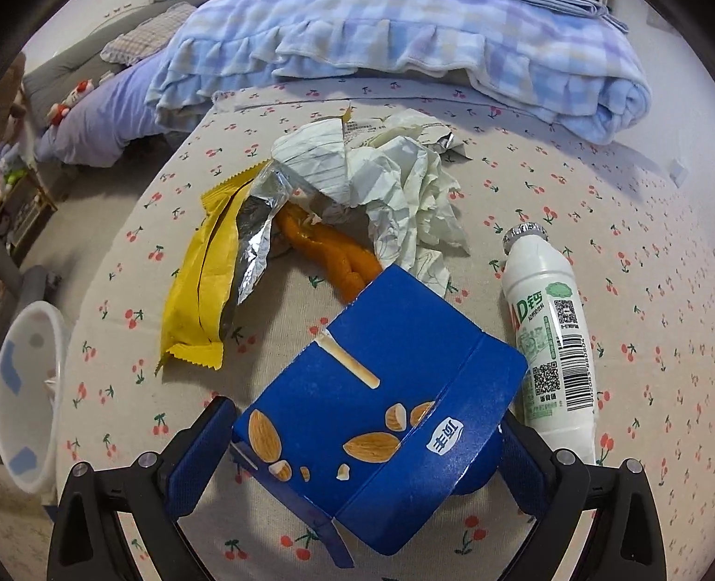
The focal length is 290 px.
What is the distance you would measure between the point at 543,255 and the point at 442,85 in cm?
24.4

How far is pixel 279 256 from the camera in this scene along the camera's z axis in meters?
0.148

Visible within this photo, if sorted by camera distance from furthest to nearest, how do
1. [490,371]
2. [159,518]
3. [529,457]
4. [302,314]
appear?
1. [302,314]
2. [490,371]
3. [529,457]
4. [159,518]

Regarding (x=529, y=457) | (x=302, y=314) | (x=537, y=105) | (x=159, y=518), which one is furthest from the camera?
(x=537, y=105)

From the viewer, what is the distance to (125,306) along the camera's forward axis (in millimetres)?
135

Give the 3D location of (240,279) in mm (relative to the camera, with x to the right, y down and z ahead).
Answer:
(-48, -5, 111)

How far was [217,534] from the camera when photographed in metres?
0.078

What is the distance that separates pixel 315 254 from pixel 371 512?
106mm

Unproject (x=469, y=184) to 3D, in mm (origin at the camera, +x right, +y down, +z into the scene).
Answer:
(77, -76, 180)

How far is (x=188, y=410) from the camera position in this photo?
0.350 ft

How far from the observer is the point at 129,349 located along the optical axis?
4.76 inches

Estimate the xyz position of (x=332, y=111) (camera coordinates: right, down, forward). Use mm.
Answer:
(-23, -172, 234)

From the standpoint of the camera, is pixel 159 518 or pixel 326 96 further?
pixel 326 96

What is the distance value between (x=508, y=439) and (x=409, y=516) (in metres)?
0.042

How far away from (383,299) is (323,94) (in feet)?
0.854

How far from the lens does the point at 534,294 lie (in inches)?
3.92

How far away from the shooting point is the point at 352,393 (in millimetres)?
89

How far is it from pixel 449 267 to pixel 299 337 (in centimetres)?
8.3

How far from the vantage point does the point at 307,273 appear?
142 mm

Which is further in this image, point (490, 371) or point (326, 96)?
point (326, 96)

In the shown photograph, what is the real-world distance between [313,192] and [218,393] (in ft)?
0.321

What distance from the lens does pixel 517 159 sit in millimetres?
203

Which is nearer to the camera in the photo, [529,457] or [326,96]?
[529,457]
